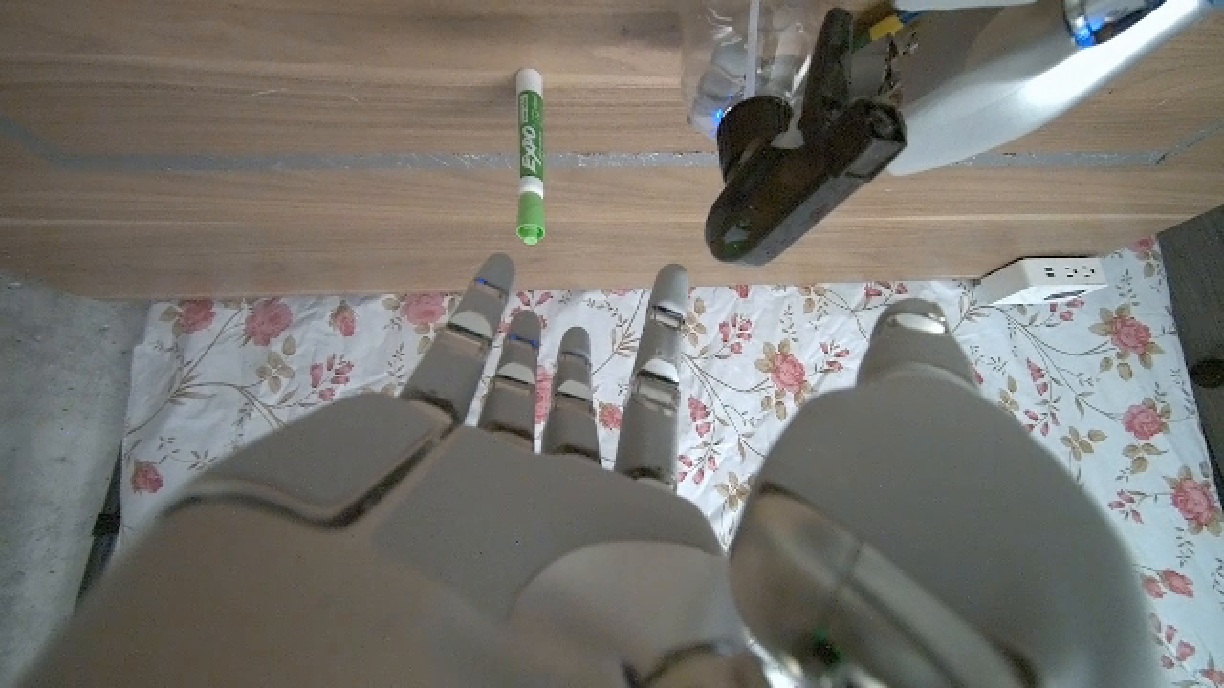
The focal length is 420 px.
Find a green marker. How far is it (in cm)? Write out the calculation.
Pixel: (528, 83)
Edges: (530, 69), (530, 243)
Size in pixels = 243 − 69 = 174 px
Physical size ≈ 12.1 cm
Depth = focal length × physical size ÷ size in pixels = 420 × 12.1 ÷ 174 = 29.2 cm
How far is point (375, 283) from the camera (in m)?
0.565
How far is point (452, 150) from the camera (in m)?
0.360
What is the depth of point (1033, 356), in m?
0.697
